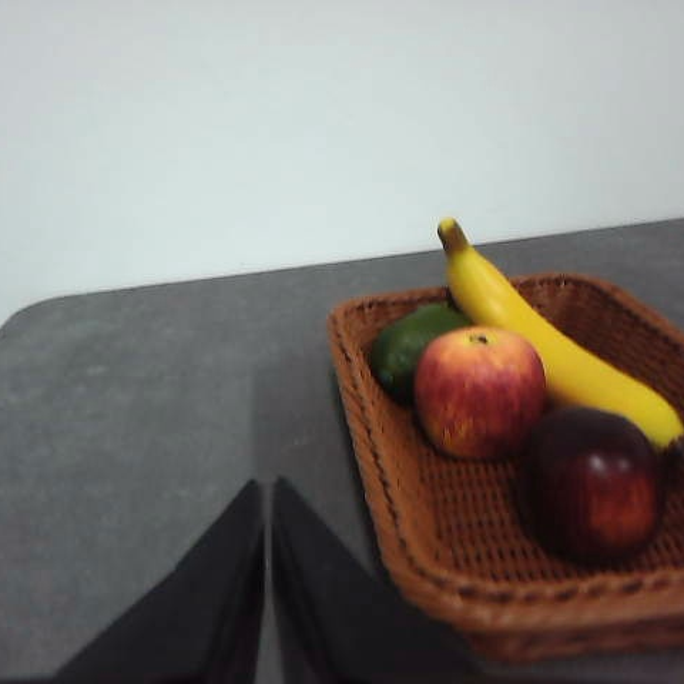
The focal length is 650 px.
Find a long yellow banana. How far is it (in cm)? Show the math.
Location: (553, 352)
Edges: (447, 261), (664, 446)
Apparent size = √((664 - 447)² + (446 - 261)²) = 285 px
Physical size ≈ 17.4 cm
Distance from the camera = focal length · physical size / apparent size = 650 · 17.4 / 285 = 39.7 cm
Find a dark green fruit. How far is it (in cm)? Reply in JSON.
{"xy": [408, 346], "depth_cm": 40.1}
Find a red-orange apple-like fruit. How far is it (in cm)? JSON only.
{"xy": [479, 389], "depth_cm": 33.3}
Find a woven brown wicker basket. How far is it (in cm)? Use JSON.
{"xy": [429, 563], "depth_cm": 23.3}
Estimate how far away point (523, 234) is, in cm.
75.0
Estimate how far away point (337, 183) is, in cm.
71.0
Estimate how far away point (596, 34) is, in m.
0.659
